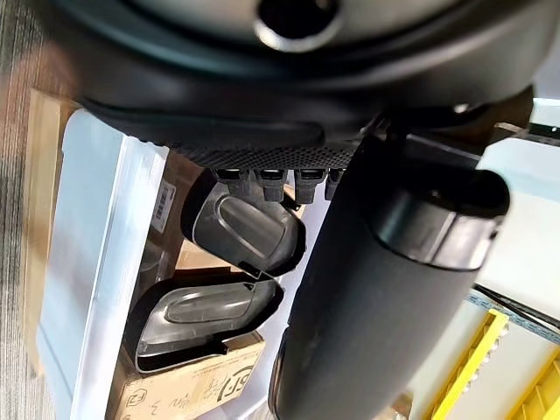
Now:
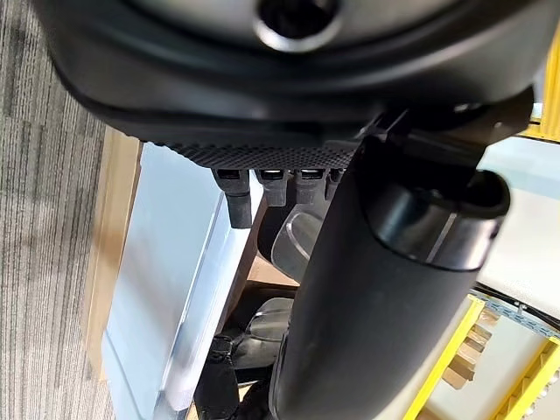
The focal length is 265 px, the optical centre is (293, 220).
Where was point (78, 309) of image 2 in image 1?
[13, 305]
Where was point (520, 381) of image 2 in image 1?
[467, 352]
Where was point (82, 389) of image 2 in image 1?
[27, 388]
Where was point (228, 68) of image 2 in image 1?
on the gripper
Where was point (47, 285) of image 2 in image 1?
out of view
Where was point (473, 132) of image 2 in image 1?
on the gripper
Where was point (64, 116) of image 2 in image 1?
out of view
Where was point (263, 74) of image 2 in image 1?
on the gripper
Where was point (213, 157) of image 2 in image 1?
on the gripper
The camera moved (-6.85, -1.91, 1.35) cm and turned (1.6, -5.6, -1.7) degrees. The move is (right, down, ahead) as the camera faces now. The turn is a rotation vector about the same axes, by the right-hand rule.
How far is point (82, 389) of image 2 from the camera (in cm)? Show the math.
Match in image 1: (27, 388)
Lens distortion: too large to triangulate
Estimated depth: about 75.9 cm
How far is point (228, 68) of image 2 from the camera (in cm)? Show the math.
Match in image 1: it moves with the camera, so can't triangulate
Estimated depth: about 4.6 cm
